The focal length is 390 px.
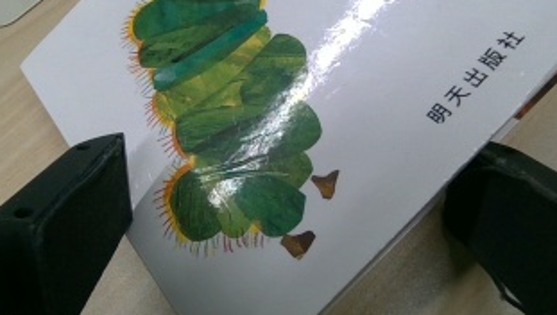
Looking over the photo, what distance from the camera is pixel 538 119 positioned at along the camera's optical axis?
0.115 metres

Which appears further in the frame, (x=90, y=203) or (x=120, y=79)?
(x=120, y=79)

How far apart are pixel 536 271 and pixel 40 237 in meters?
0.085

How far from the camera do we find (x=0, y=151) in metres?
0.140

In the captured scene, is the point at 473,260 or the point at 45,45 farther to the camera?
the point at 45,45

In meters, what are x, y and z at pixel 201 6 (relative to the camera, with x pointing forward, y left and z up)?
(0.102, 0.021, 0.041)

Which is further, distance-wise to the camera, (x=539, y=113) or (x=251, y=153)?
(x=539, y=113)

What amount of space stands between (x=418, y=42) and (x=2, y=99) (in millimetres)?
158

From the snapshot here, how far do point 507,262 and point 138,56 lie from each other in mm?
100

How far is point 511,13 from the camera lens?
0.081 metres

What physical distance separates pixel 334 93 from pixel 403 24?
0.022 meters

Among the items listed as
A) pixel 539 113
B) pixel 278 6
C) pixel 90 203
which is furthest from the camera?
pixel 539 113

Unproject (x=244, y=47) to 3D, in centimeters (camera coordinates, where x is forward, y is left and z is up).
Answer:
(9.4, 0.8, 2.7)

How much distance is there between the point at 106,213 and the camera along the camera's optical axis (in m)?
0.079

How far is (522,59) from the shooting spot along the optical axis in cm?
7.8

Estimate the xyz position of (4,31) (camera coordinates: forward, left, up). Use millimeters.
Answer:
(170, 127, 59)

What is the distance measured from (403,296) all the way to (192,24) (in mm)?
89

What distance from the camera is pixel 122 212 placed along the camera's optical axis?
8.6 cm

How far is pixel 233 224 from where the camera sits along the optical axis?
85mm

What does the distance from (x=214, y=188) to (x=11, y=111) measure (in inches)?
4.42

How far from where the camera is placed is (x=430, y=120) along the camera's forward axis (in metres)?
0.080

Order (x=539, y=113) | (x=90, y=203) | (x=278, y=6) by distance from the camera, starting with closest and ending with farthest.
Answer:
1. (x=90, y=203)
2. (x=278, y=6)
3. (x=539, y=113)

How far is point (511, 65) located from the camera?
78 millimetres
